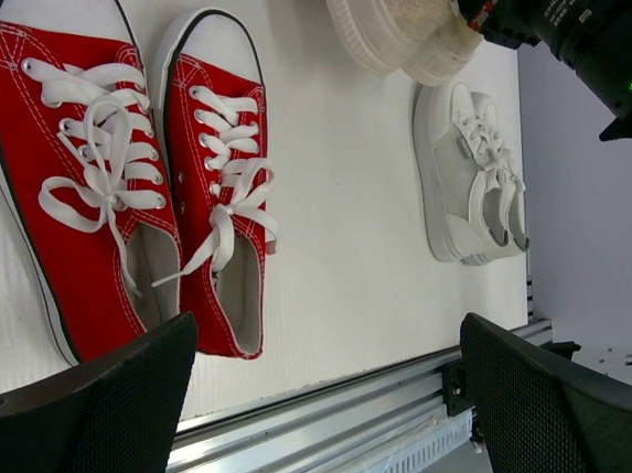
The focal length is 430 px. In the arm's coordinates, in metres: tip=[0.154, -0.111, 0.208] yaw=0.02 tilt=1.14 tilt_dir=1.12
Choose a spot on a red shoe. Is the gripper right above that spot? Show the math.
Red shoe: at (65, 82)
Where the gripper would land: (150, 309)
Error right in the picture ≈ -0.050 m
Error up in the picture ≈ 0.120 m
Picture right, in the arm's axes = (cos(yaw), sin(yaw)) = (cos(0.02), sin(0.02)) = (1.000, 0.020)
Picture up, in the arm's axes = (-sin(yaw), cos(yaw)) = (-0.020, 1.000)
Move = error right * picture right + error up * picture up = -0.050 * (1.000, 0.020) + 0.120 * (-0.020, 1.000) = (-0.052, 0.119) m
Target = tip + move = (0.154, -0.111) + (-0.052, 0.119) = (0.102, 0.008) m
Length of the move = sqrt((-0.052)^2 + 0.119^2) = 0.130 m
Lined up (within 0.02 m)? 0.130 >= 0.02, so no
